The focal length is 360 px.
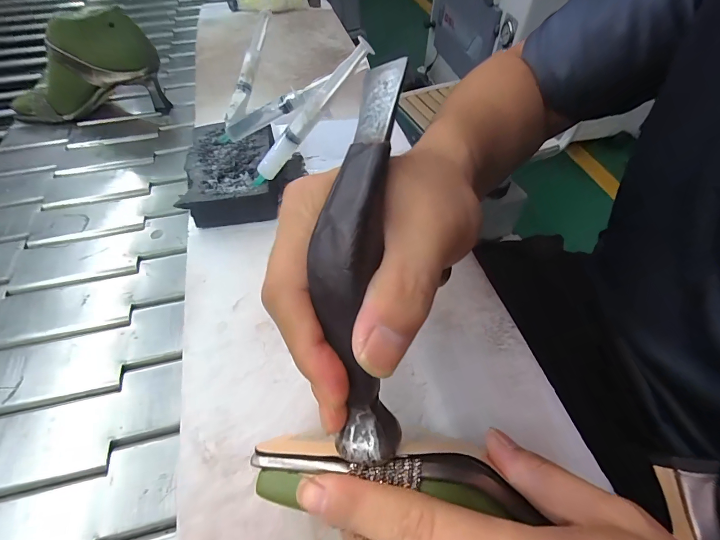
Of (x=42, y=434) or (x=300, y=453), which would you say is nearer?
(x=300, y=453)

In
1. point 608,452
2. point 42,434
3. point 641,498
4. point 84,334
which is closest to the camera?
point 42,434

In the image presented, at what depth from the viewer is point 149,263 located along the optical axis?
383 millimetres

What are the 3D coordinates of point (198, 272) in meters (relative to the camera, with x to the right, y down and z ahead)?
(-0.139, 0.002, 0.307)

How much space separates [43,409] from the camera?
0.957ft

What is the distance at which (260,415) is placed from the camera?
238mm

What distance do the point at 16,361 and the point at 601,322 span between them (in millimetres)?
644

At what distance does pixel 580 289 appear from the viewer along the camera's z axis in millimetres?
486

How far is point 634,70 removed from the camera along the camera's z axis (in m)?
0.253

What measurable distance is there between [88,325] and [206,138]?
0.217m

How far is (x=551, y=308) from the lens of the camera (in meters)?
0.503

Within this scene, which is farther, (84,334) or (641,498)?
(641,498)

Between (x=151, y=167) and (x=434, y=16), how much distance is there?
5.407ft

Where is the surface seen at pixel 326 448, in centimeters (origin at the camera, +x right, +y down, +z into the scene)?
(-1.5, 8.0, 15.9)

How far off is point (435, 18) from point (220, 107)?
154.0cm

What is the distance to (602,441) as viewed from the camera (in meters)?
0.436

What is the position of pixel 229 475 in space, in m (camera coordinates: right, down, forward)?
(-0.078, 0.124, 0.215)

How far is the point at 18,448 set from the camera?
27.5 cm

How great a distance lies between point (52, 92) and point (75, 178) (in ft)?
0.545

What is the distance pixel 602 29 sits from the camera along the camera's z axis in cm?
25.2

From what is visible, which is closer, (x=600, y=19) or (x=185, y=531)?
(x=185, y=531)

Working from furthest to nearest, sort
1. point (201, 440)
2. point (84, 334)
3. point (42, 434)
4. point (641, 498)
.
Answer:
point (641, 498) > point (84, 334) > point (42, 434) > point (201, 440)

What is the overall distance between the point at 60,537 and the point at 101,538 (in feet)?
0.090
